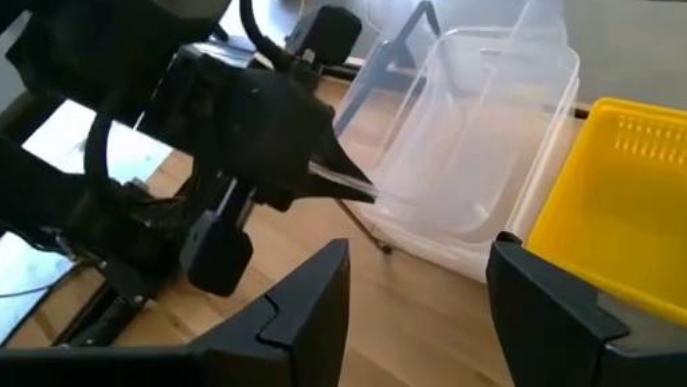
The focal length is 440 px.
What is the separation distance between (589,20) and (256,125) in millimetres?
1908

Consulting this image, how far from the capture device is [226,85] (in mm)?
225

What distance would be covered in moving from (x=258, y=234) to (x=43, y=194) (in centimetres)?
23.7

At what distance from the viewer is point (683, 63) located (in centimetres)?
140.2

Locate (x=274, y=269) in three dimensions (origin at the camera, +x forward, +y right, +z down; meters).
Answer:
(0.545, -0.083, 0.093)

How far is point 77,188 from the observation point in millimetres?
519

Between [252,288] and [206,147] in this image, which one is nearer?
[206,147]

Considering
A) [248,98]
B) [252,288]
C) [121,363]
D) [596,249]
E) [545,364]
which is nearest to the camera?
[121,363]

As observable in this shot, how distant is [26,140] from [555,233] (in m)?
0.89

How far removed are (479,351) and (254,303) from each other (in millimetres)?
375

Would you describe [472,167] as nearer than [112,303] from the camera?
Yes

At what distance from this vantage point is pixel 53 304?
2.236ft

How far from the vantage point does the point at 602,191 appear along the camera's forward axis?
39.0 cm

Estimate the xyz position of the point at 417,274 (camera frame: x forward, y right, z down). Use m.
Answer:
(0.461, 0.079, 0.086)

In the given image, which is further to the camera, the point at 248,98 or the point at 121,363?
the point at 248,98

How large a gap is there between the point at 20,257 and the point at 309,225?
55.2 centimetres

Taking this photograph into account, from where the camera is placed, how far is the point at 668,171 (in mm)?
352

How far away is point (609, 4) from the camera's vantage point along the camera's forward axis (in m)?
1.66

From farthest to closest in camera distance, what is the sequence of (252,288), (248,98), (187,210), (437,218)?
1. (187,210)
2. (252,288)
3. (437,218)
4. (248,98)

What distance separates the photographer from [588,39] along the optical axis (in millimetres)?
1616

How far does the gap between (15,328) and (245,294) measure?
40.3 centimetres

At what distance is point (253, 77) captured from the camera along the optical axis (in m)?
0.22

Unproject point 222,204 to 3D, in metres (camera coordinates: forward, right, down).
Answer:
(0.246, -0.066, 0.006)
